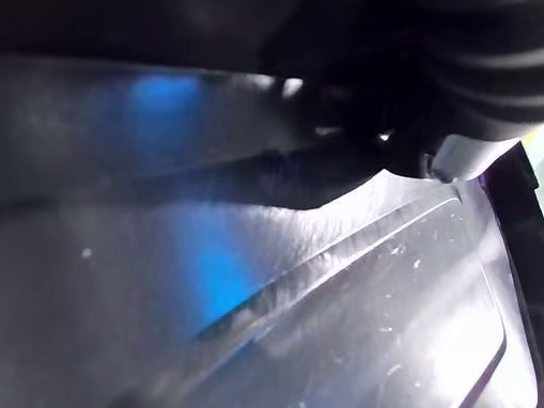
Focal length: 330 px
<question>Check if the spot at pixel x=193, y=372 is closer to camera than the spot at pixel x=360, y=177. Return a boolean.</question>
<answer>True</answer>
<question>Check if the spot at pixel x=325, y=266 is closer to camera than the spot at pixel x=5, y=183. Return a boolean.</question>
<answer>False</answer>
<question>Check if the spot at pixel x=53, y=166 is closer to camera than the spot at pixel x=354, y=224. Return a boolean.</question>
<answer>True</answer>
